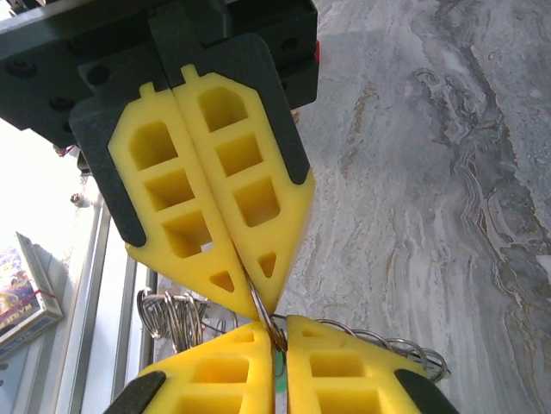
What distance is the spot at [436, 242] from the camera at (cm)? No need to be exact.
Approximately 26 centimetres.
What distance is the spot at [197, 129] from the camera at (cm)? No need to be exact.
Approximately 8 centimetres.
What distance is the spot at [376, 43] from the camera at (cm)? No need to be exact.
Approximately 38 centimetres.
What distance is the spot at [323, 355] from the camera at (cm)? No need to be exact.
Approximately 7 centimetres.
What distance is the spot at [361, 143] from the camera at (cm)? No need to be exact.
Approximately 31 centimetres.
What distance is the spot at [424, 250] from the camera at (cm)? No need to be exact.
Approximately 25 centimetres.
